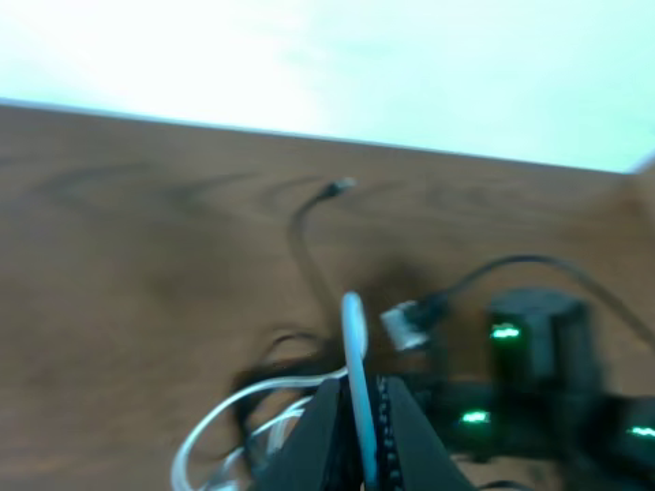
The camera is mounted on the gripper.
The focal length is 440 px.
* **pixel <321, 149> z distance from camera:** 57.3 centimeters.
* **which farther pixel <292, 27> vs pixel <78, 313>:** Pixel <292, 27>.
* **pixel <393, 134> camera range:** 61.9 centimeters.
